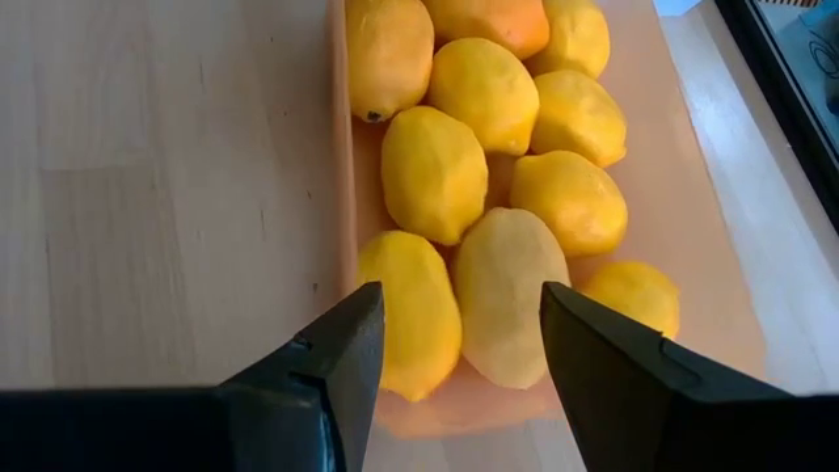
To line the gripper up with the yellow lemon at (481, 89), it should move twenty millimetres to the right and forty-nine millimetres up.
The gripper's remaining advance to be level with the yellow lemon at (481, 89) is one hundred twenty-seven millimetres.
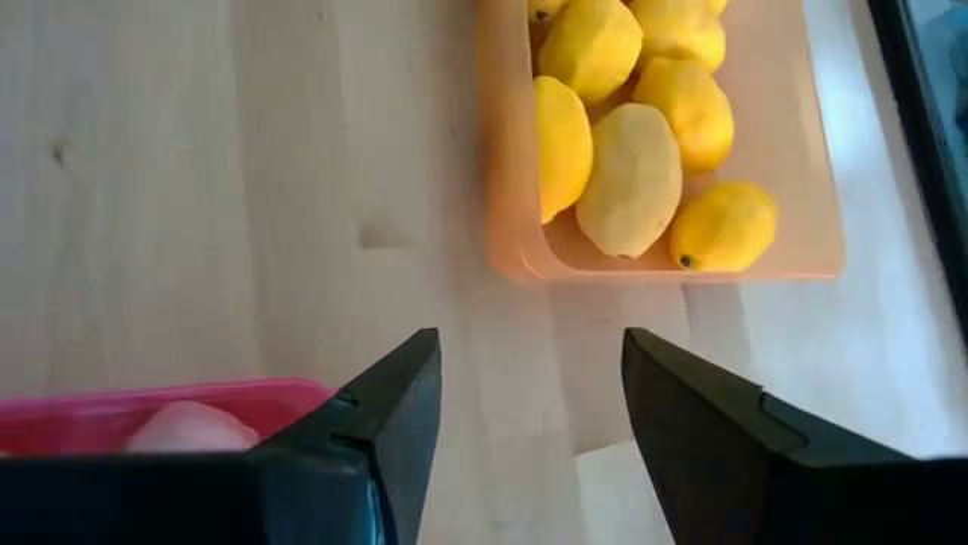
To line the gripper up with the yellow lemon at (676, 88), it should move ninety-five millimetres to the right and fifty-six millimetres up.
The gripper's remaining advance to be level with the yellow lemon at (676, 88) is one hundred ninety-three millimetres.
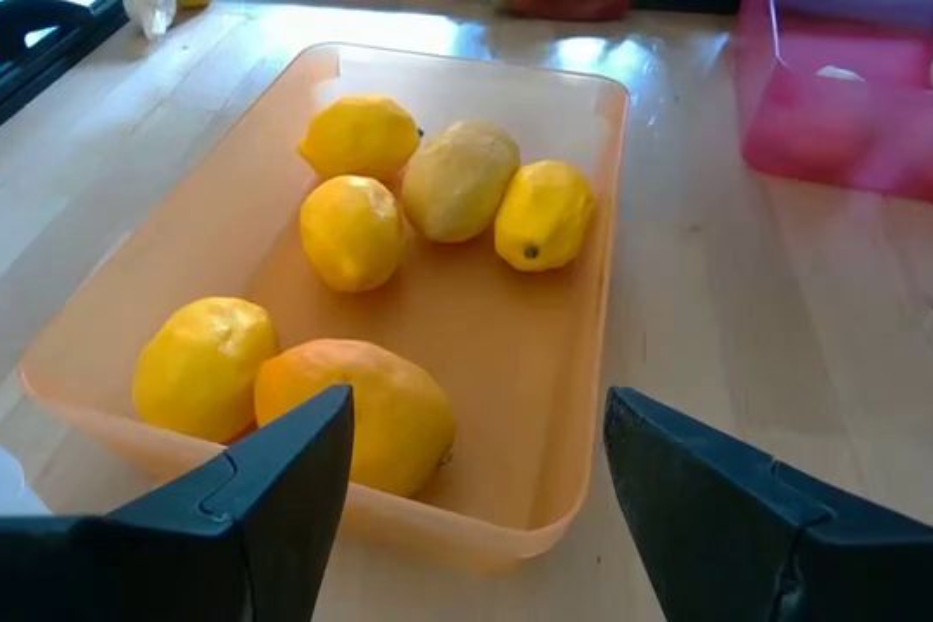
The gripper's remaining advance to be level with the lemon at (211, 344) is ninety-one millimetres.
